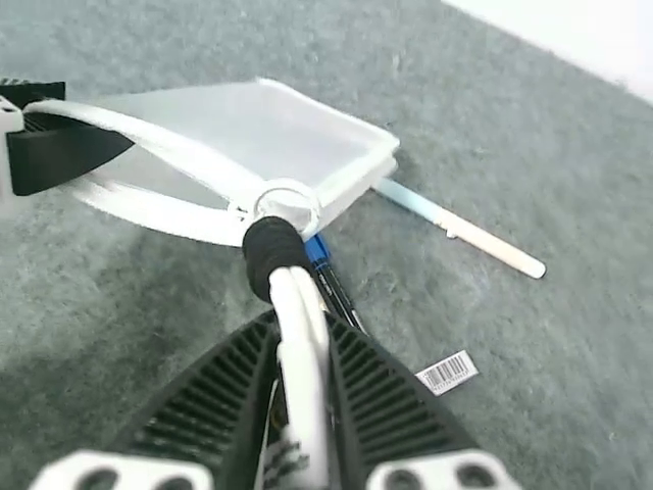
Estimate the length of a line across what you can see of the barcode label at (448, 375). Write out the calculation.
Actual span: about 1.6 cm
Endpoints: (441, 361), (454, 387)
Span in the image = sqrt((454 - 441)^2 + (387 - 361)^2) = 29 px
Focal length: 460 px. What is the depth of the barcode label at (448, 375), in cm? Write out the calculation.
Distance = focal length * actual span / span in the image = 460 * 1.6 / 29 = 25.4 cm
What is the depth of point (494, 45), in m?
0.432
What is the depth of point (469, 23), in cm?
44.2
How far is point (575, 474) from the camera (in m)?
0.255
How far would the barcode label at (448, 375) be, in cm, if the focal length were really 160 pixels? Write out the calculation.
Distance = focal length * actual span / span in the image = 160 * 1.6 / 29 = 8.8 cm
